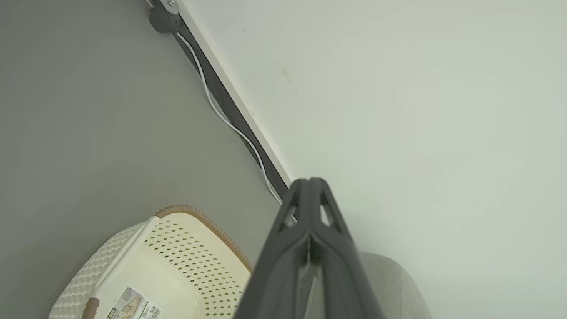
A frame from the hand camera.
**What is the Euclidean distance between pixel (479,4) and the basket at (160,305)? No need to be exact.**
27 in.

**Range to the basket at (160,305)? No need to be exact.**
18 in.

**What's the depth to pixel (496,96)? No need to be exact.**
21 in.

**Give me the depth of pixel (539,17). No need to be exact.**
18 in.

